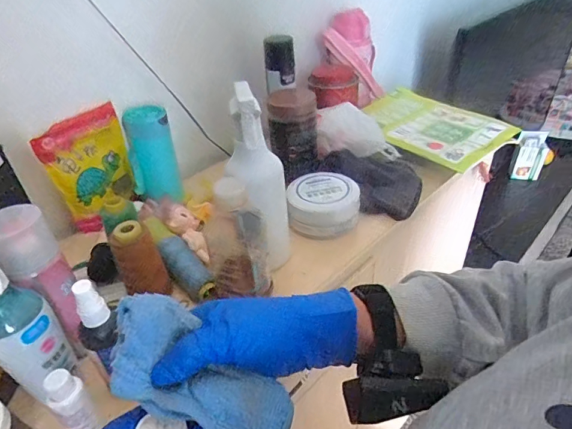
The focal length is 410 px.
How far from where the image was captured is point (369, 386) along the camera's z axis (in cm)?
29.0

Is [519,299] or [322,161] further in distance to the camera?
[322,161]

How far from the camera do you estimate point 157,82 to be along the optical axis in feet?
2.035

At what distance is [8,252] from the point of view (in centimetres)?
35.2

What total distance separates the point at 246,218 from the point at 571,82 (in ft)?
6.229

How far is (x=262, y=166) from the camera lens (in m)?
0.452

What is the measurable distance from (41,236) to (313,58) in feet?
2.088

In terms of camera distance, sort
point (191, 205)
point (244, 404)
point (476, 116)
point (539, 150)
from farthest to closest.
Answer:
1. point (539, 150)
2. point (476, 116)
3. point (191, 205)
4. point (244, 404)

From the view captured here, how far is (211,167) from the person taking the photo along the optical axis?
72.8cm

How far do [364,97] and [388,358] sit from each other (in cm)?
70.1

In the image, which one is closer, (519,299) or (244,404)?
(244,404)

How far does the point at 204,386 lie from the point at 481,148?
1.839ft

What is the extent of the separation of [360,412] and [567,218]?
1.826m

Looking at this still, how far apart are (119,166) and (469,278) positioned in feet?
1.655

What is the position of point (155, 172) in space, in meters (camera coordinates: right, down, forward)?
(-0.191, -0.062, 0.600)

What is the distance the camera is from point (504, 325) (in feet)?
0.989

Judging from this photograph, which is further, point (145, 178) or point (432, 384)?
point (145, 178)

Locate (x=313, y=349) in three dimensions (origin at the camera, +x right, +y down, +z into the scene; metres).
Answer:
(0.020, 0.098, 0.298)

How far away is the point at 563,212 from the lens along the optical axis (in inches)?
64.69

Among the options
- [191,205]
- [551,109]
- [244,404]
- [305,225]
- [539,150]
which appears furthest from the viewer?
[551,109]

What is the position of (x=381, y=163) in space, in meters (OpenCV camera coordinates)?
(0.153, -0.082, 0.657)

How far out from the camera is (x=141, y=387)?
254 mm

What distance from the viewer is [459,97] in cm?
154.7
